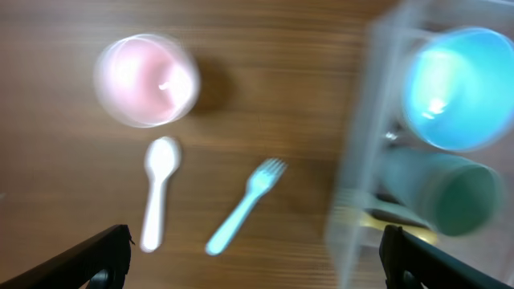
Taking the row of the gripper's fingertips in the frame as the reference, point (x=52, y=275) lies below it.
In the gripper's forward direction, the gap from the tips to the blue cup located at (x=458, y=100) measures 22.5 cm.
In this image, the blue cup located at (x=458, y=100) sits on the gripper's right.
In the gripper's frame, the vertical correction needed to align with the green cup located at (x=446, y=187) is 6.9 cm down.
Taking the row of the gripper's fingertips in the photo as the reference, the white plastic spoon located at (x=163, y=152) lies above it.
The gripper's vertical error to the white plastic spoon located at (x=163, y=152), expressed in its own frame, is 7.6 cm down.
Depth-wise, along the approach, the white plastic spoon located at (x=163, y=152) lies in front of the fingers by 21.0 cm.
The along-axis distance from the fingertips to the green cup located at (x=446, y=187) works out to 12.8 cm.
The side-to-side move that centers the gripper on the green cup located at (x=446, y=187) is 17.7 cm right.
